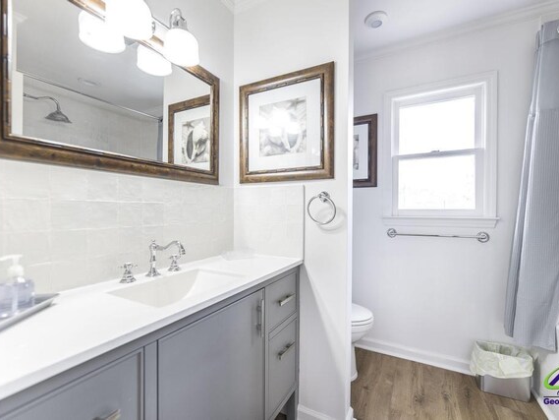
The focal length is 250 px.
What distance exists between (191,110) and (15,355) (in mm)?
1252

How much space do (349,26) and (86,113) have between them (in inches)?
52.2

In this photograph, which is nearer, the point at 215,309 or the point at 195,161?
the point at 215,309

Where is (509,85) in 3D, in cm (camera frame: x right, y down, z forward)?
(163, -88, 172)

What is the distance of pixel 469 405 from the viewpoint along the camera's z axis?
4.99ft

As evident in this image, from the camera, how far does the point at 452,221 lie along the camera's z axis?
6.18ft

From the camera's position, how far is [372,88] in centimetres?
219

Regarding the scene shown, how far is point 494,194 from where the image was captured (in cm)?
176

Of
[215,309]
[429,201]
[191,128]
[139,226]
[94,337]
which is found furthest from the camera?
[429,201]

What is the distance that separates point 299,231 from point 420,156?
133cm

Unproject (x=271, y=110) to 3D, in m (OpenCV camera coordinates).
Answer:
(-0.05, -0.62, 1.58)

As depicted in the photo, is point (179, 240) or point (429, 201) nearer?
point (179, 240)

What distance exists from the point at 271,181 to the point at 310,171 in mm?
273

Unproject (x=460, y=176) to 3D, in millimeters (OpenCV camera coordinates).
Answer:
(1428, -263, 1931)

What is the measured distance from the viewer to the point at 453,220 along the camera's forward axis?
1881 millimetres

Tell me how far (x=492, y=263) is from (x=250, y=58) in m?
2.23

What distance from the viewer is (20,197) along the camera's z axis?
837mm

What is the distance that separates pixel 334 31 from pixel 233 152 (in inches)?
36.4

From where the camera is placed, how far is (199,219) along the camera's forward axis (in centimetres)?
149

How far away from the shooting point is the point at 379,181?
216 cm

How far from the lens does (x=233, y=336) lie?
982mm

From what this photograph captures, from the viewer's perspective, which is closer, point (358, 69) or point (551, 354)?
point (551, 354)

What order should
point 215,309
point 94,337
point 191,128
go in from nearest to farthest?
point 94,337 → point 215,309 → point 191,128
